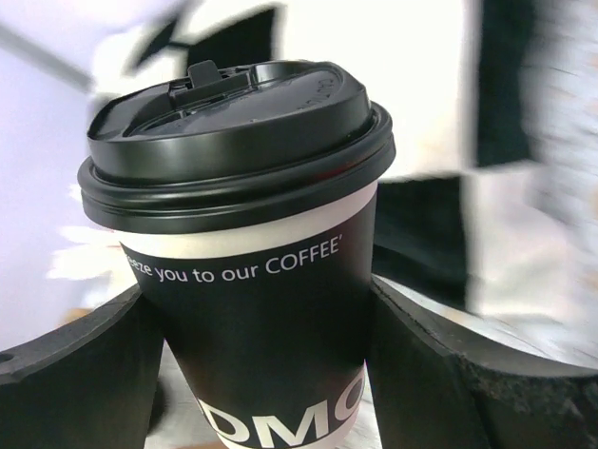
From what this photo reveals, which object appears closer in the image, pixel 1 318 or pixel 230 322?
pixel 230 322

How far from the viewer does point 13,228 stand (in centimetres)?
76.2

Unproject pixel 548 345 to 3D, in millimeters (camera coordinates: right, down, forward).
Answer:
(206, 101, 354)

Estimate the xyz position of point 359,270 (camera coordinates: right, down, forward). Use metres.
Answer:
(0.016, 0.012, 0.113)

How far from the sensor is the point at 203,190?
0.271ft

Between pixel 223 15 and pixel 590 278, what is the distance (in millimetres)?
417

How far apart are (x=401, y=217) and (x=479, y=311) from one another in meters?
0.116

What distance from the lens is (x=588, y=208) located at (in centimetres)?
37.0

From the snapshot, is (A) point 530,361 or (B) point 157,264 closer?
(A) point 530,361

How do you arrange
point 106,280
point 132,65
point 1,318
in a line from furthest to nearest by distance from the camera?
1. point 106,280
2. point 1,318
3. point 132,65

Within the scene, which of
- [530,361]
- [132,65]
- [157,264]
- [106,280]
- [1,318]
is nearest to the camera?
[530,361]

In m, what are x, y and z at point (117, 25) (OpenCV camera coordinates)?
(-0.309, -0.339, 0.676)

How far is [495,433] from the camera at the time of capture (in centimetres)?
6.0

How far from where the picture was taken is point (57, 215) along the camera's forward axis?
0.826 m

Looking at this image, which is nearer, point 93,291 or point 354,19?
point 354,19

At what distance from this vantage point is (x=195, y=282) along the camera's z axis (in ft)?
0.314

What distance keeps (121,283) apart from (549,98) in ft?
2.559

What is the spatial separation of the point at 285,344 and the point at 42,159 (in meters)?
0.882

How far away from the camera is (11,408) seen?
0.168 feet

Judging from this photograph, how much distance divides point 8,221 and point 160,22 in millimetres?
481

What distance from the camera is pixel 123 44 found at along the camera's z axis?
638mm

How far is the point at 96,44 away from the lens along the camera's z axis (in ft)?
2.429

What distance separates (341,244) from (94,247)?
922 millimetres
